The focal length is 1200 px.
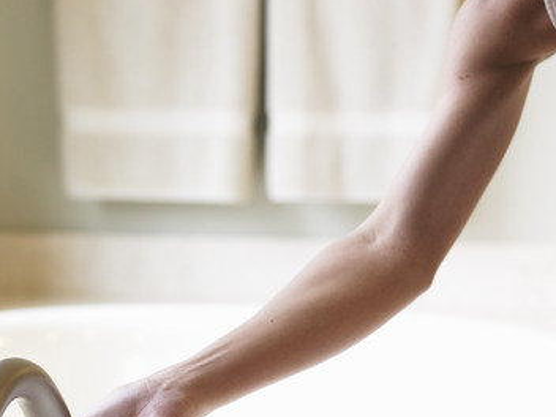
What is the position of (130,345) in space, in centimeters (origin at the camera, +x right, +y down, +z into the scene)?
(-25, 23, 204)

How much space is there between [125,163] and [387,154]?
536mm

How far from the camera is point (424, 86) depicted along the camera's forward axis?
2328 millimetres

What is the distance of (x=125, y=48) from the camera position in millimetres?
2433

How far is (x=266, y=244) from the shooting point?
8.00 feet

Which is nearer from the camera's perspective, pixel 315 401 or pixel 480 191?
pixel 480 191

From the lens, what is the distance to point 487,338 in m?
1.92

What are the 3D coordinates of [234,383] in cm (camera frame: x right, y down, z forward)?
(-4, 17, 115)

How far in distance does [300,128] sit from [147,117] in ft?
1.05

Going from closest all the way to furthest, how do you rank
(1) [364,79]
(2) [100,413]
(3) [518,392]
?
(2) [100,413]
(3) [518,392]
(1) [364,79]

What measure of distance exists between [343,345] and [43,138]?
1.49 m

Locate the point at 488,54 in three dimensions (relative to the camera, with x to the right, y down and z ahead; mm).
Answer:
(212, -155, 1206)

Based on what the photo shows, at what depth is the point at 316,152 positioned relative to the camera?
2.36 m

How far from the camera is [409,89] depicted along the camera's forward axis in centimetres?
234

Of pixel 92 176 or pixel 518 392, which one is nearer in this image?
pixel 518 392

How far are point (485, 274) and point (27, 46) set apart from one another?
1.07 meters

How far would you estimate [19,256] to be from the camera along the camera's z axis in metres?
2.54

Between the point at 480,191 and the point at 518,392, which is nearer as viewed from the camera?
the point at 480,191

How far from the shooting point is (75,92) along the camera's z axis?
8.03 feet

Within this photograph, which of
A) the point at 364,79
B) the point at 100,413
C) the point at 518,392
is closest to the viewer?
the point at 100,413

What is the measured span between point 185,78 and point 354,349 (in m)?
0.71

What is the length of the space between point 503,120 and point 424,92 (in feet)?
3.67

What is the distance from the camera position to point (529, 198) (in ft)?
7.77
